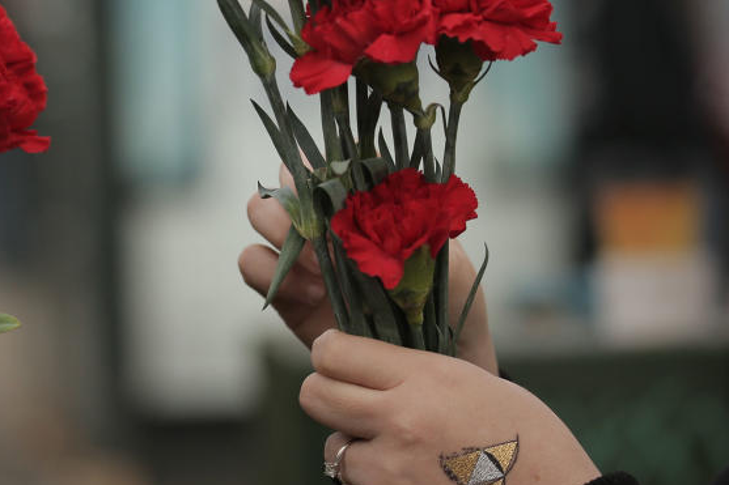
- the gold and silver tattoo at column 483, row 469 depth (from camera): 83.7 cm
